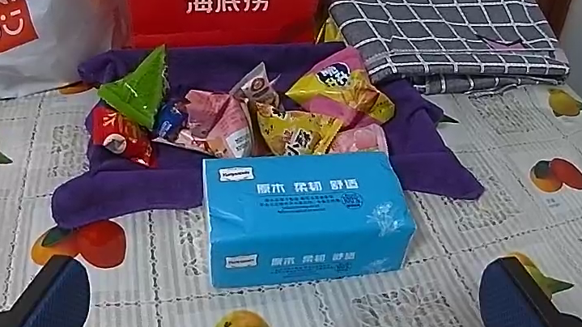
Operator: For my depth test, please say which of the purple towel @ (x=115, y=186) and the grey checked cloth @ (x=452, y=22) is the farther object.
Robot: grey checked cloth
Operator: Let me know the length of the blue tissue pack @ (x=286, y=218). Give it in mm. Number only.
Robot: 151
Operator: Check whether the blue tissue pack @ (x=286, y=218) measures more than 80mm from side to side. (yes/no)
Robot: Yes.
